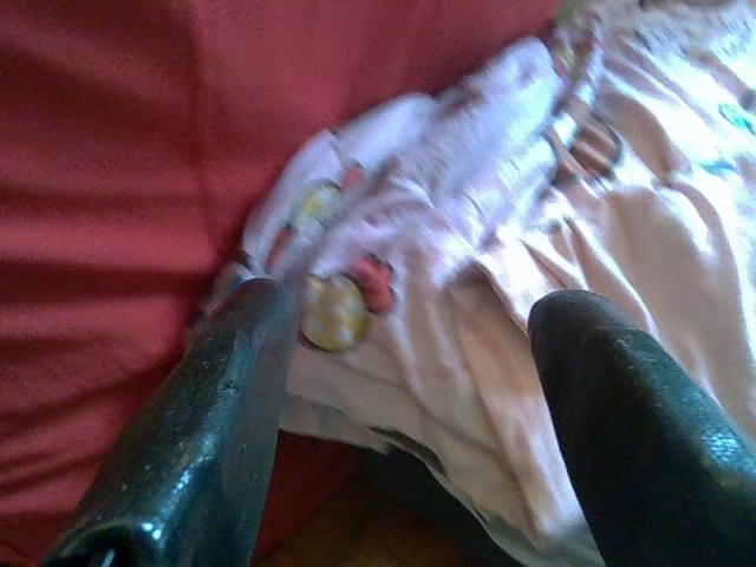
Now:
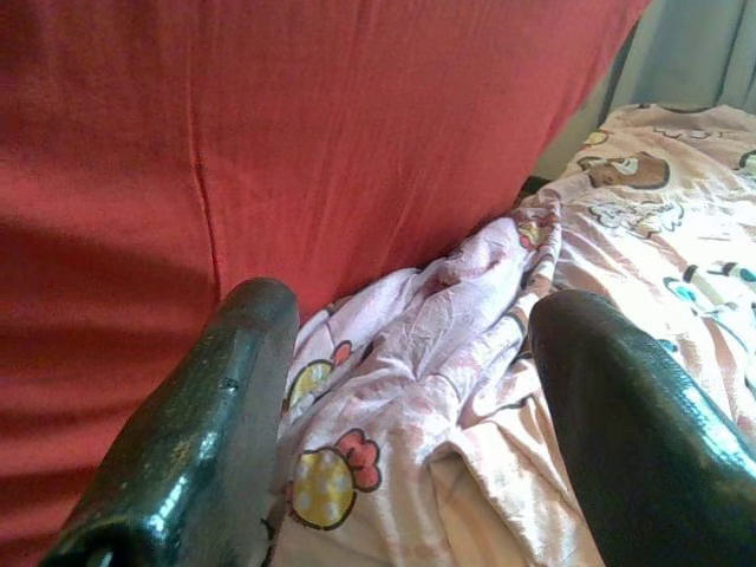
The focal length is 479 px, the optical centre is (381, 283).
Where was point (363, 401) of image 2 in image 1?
[376, 226]
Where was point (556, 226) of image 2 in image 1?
[597, 49]
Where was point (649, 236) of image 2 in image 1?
[704, 61]
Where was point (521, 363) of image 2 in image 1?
[550, 191]
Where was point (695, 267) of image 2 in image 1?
[753, 94]
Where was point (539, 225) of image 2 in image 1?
[575, 50]
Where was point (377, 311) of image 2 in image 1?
[390, 133]
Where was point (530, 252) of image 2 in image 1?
[565, 79]
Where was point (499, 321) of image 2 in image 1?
[528, 142]
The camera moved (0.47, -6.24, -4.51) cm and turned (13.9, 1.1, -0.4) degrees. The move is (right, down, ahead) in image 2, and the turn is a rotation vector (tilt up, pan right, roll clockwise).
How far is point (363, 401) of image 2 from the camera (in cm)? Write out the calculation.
Match in image 1: (376, 226)
Lens distortion: small
Corrected for the turn = (376, 226) rotated by (-13.9, -1.1, 0.4) degrees = (367, 343)
Parallax in y = 343 − 401 = -58 px
Pixels from centre = 343 − 283 = 60 px
Depth = (focal length × move down − pixels from centre × move ahead) ÷ parallax = (479 × (-6.24) − 60 × (-4.51)) ÷ (-58) = (-2988.96 − (-270.6)) ÷ (-58) = -2718.36 ÷ (-58) = 46.9 cm
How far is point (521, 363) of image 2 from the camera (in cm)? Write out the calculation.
Match in image 1: (550, 191)
Lens distortion: small
Corrected for the turn = (550, 191) rotated by (-13.9, -1.1, 0.4) degrees = (537, 310)
Parallax in y = 310 − 363 = -53 px
Pixels from centre = 310 − 283 = 27 px
Depth = (focal length × move down − pixels from centre × move ahead) ÷ parallax = (479 × (-6.24) − 27 × (-4.51)) ÷ (-53) = (-2988.96 − (-121.77)) ÷ (-53) = -2867.19 ÷ (-53) = 54.1 cm
